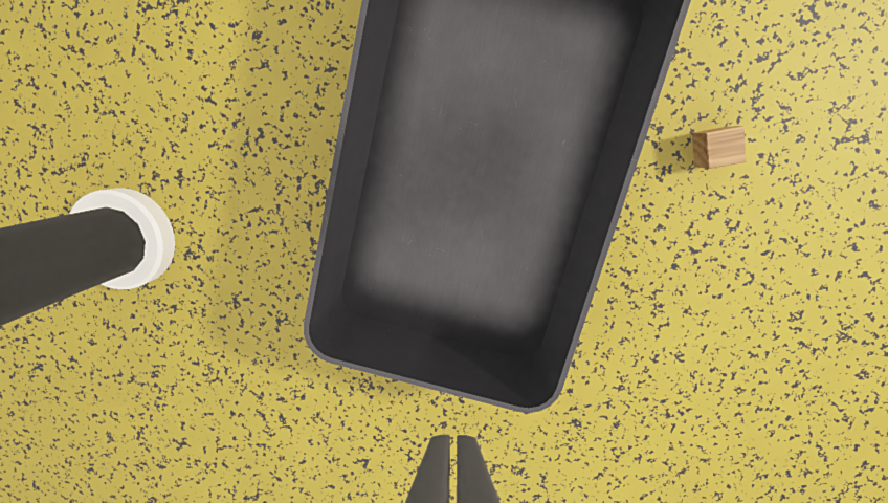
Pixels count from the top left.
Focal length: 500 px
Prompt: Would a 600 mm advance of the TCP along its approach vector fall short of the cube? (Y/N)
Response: N.

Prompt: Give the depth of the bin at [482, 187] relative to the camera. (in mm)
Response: 417 mm.

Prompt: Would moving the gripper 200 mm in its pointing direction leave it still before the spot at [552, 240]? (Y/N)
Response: Y.

